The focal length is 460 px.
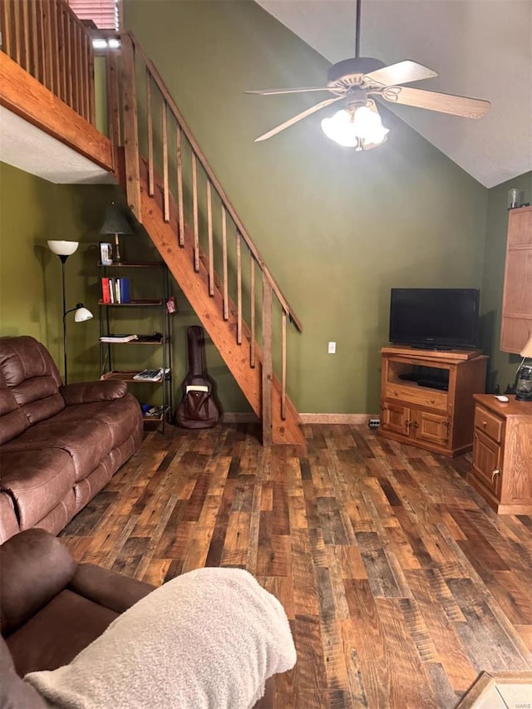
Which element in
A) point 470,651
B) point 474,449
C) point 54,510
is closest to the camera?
point 470,651

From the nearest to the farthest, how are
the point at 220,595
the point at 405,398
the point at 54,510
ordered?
the point at 220,595, the point at 54,510, the point at 405,398

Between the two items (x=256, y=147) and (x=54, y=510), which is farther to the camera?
(x=256, y=147)

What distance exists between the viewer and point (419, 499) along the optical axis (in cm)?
311

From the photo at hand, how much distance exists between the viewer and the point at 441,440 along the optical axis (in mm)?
3916

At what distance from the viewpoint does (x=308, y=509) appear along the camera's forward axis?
2953 mm

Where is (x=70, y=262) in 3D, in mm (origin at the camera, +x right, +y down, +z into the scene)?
(-1961, -924, 4605)

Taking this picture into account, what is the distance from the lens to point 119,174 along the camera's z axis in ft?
12.5

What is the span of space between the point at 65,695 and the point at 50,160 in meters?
3.68

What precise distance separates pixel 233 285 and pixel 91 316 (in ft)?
4.54

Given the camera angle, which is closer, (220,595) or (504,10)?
(220,595)

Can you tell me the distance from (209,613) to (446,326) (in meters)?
3.59

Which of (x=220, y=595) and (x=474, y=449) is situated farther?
(x=474, y=449)

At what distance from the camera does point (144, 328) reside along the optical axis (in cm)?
472

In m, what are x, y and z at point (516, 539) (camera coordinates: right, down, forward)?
(1.42, 1.05, 2.60)

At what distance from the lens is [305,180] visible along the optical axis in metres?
4.45

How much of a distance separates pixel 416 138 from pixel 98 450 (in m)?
3.89

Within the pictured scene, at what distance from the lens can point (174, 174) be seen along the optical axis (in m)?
4.52

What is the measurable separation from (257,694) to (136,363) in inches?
157

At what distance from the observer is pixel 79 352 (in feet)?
15.5

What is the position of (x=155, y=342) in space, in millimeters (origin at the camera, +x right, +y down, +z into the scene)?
(-1048, -119, 4375)

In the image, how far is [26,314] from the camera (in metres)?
4.12

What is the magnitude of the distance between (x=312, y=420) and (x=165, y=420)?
4.93 ft
